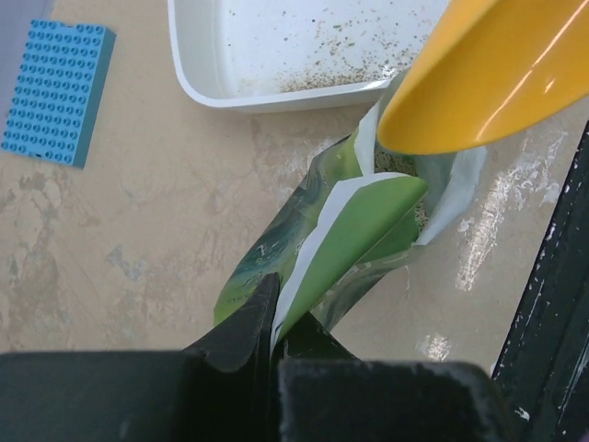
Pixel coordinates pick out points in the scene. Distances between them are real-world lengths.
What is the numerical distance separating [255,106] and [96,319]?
1.130 feet

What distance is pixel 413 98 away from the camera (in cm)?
9.4

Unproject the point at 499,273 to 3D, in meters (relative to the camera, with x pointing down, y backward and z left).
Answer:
(0.049, -0.357, -0.200)

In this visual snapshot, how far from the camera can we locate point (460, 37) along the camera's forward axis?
8.6cm

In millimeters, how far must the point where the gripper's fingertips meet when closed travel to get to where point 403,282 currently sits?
260

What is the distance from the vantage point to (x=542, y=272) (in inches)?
13.61

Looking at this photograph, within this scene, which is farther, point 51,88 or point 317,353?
point 51,88

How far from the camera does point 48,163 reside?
19.67 inches

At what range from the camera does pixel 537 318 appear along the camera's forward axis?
1.127 ft

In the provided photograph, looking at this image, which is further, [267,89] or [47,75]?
[47,75]

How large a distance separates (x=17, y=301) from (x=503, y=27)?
62.5cm

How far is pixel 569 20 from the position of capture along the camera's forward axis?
8.7 centimetres

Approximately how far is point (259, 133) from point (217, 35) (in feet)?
0.445

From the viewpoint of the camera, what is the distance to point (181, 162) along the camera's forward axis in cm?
45.0

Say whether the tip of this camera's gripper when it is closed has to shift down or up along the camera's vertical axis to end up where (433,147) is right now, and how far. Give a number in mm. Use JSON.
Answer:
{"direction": "up", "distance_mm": 46}

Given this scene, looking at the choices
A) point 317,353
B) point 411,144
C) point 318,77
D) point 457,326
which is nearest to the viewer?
point 317,353

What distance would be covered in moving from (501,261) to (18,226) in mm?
620

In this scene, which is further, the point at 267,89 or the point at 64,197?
the point at 64,197

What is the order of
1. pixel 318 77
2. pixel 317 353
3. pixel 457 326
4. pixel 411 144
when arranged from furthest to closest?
pixel 318 77 > pixel 457 326 > pixel 411 144 > pixel 317 353

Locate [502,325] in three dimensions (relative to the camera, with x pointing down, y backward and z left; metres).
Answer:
(0.101, -0.353, -0.200)

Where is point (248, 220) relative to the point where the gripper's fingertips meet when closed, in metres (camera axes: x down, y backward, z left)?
(-0.028, -0.275, 0.052)

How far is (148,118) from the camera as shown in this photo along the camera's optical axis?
1.528 feet

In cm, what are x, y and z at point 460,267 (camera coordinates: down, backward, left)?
(4.5, -36.6, -16.4)

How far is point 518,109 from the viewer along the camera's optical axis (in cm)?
9.4

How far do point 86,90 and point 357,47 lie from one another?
35.3 centimetres

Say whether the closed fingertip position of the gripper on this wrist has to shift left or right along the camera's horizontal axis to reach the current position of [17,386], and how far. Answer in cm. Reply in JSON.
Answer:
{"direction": "left", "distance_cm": 1.7}

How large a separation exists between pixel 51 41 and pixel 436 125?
1.929ft
